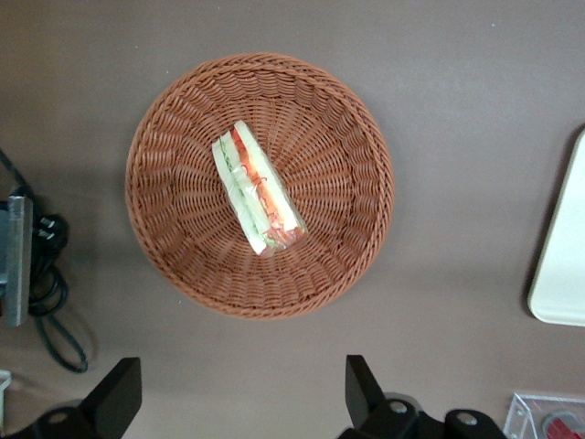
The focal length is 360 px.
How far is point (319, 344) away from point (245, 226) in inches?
9.69

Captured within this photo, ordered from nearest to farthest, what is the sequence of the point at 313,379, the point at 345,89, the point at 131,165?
1. the point at 345,89
2. the point at 131,165
3. the point at 313,379

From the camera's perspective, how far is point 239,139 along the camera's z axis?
1.223 ft

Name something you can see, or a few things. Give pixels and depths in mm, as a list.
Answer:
- sandwich [256,188]: 341 mm
- basket [338,138]: 412 mm

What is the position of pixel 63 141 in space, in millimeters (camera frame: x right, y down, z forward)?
(-280, -100, 427)

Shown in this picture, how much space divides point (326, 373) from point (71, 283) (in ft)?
1.223

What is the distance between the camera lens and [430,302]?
1.567 feet

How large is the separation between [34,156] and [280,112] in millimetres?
307

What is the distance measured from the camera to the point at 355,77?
1.331 ft

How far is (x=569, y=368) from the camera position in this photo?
0.502 meters

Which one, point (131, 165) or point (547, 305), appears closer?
point (131, 165)

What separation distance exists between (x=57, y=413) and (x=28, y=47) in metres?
0.457

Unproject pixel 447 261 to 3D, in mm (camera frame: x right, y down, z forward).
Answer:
(200, 48, 463)

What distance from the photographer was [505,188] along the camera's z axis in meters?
0.438

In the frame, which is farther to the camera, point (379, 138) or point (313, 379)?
point (313, 379)

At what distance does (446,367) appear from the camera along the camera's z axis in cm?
50.3

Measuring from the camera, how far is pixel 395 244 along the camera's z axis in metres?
0.457

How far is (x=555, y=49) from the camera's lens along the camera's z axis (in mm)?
398
